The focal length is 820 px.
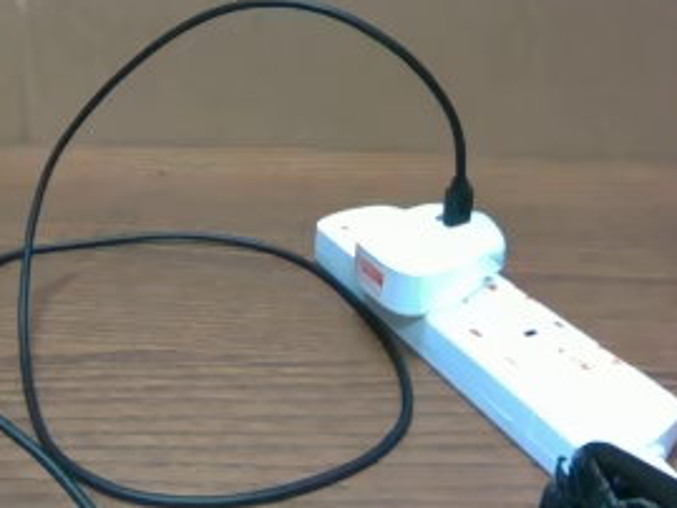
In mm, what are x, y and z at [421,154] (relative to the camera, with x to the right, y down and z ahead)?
(59, -76, 634)

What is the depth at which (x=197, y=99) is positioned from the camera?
605mm

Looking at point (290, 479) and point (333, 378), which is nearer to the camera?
point (290, 479)

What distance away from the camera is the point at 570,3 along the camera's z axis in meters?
0.594

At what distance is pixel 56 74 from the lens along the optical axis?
583mm

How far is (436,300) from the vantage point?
40.2 centimetres

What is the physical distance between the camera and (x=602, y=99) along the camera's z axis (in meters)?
0.632

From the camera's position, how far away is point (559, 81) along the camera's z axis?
2.043ft

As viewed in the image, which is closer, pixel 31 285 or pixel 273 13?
pixel 31 285

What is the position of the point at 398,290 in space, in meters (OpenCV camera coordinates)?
(0.026, 0.016, 0.400)

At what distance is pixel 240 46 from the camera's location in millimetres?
587

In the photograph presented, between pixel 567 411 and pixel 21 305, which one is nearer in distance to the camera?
pixel 567 411

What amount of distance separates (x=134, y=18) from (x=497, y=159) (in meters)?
0.287

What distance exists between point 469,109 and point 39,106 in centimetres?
32.5

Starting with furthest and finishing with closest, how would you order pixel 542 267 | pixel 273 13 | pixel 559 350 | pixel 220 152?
1. pixel 220 152
2. pixel 273 13
3. pixel 542 267
4. pixel 559 350

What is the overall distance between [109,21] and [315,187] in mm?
193

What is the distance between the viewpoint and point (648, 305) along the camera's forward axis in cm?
48.0

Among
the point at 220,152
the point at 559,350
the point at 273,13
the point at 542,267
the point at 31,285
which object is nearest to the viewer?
the point at 559,350

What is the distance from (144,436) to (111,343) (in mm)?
69

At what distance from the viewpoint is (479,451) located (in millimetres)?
370

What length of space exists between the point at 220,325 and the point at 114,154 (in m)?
0.231

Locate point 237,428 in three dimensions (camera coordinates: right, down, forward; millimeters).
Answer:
(-45, 76, 363)

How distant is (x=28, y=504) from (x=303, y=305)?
18.4 centimetres
